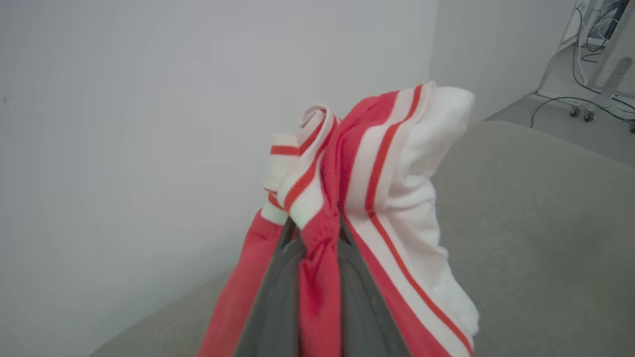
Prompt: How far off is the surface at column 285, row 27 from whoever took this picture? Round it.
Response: 38 centimetres

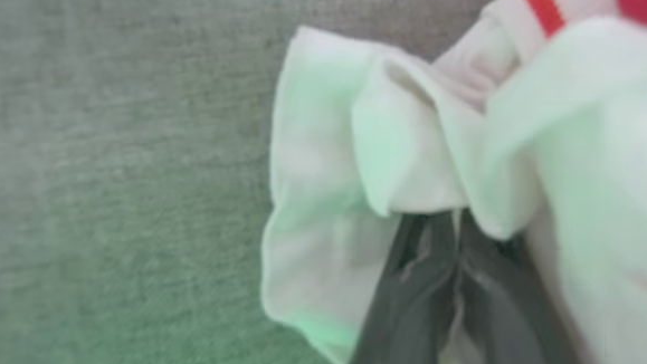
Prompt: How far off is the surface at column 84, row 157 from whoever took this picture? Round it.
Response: 10 centimetres

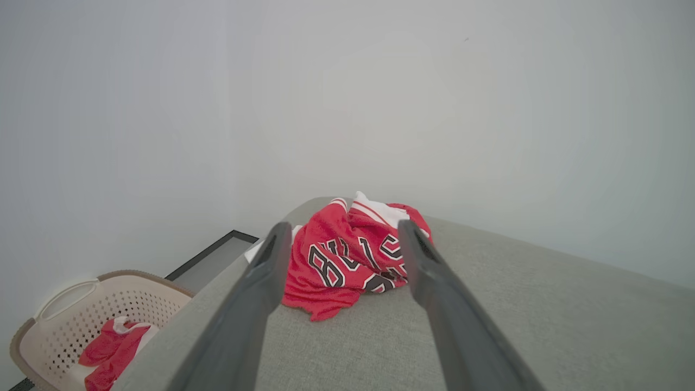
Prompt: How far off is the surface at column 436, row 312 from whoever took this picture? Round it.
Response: 7 centimetres

